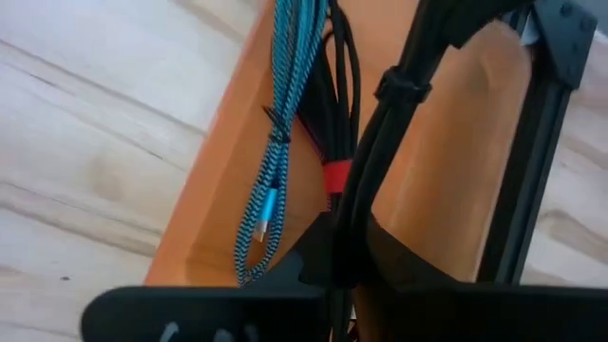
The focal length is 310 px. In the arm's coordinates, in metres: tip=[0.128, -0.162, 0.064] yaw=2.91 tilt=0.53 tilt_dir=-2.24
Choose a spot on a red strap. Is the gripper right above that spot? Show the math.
Red strap: at (336, 169)
Where the gripper would land: (296, 217)
Error right in the image ≈ 0.014 m
Error up in the image ≈ 0.025 m
Image right, in the arm's axes = (cos(yaw), sin(yaw)) = (cos(2.91), sin(2.91)) = (-0.973, 0.230)
Image up, in the arm's axes = (-sin(yaw), cos(yaw)) = (-0.230, -0.973)
Move = error right × image right + error up × image up = 0.014 × (-0.973, 0.230) + 0.025 × (-0.230, -0.973) = (-0.019, -0.021) m
Goal = tip + move = (0.128, -0.162) + (-0.019, -0.021) = (0.109, -0.183) m
Distance to move = √((-0.019)² + (-0.021)²) = 0.028 m
Lined up (within 0.02 m)? 0.028 ≥ 0.02, so no
